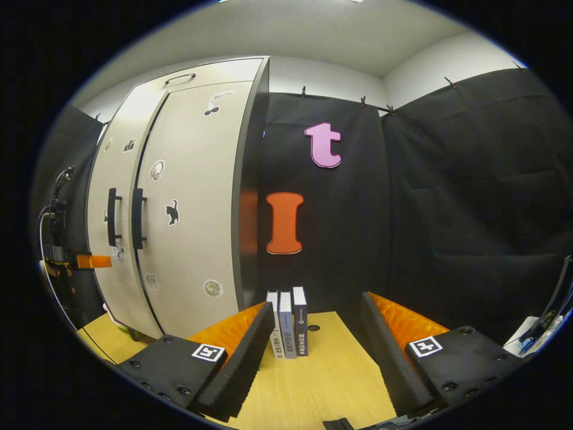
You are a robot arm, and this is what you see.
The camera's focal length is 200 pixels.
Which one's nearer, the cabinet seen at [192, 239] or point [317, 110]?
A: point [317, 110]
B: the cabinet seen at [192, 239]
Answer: B
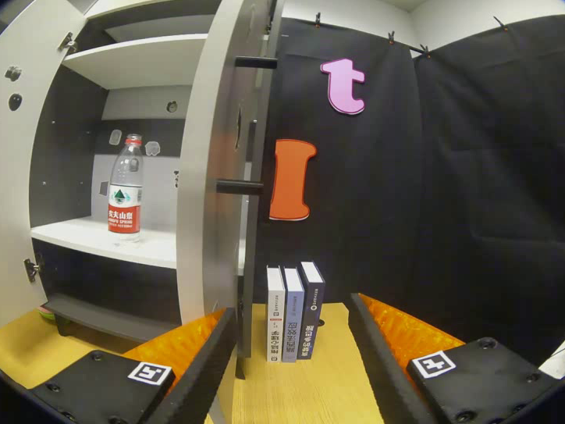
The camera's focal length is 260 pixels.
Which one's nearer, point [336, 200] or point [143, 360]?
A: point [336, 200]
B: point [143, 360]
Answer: B
